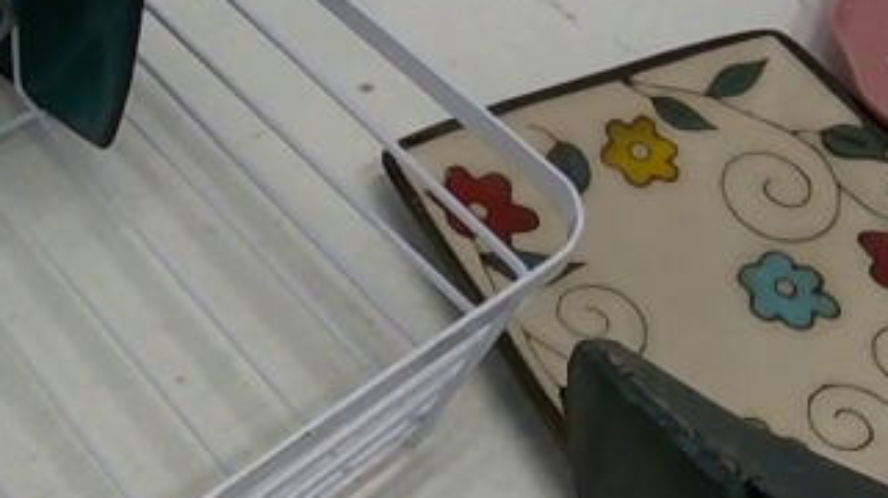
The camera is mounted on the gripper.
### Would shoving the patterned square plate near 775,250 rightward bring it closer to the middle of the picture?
No

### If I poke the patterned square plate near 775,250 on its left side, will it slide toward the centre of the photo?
No

